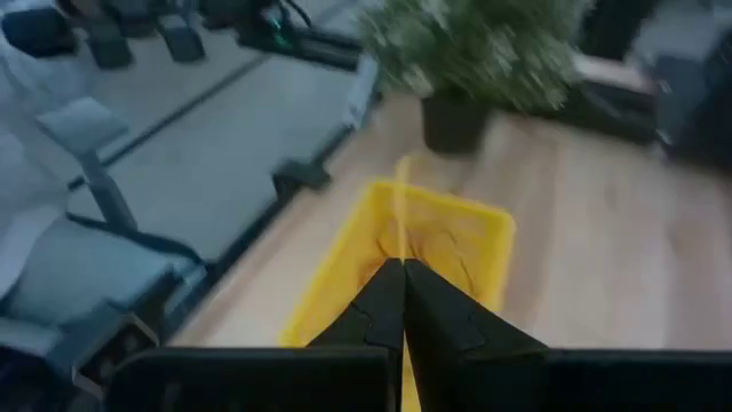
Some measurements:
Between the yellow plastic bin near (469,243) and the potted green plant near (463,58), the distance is 138 millimeters.
